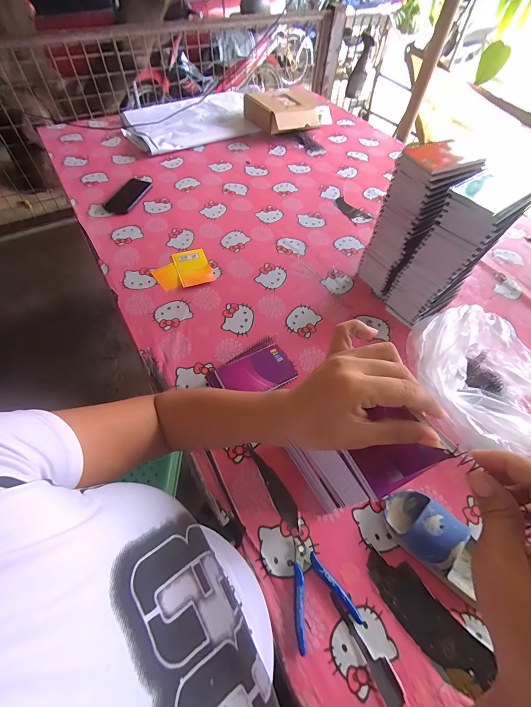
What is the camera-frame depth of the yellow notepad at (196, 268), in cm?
74.3
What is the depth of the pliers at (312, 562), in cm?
41.2
